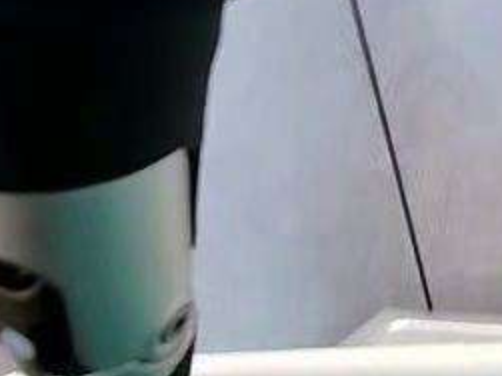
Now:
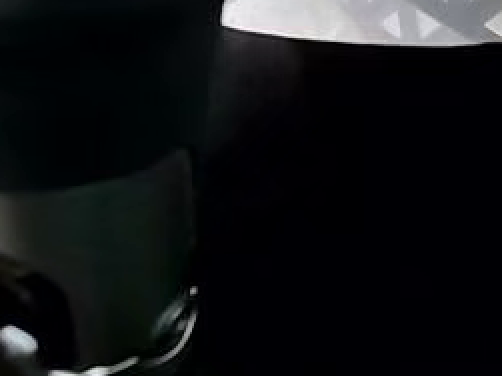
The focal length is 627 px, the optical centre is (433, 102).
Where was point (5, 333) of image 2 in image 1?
on the gripper
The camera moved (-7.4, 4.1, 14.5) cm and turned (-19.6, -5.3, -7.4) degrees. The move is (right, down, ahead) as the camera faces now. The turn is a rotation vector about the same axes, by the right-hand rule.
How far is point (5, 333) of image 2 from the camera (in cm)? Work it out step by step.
Same point in image 1: it moves with the camera, so can't triangulate
Depth by eye: about 6.0 cm
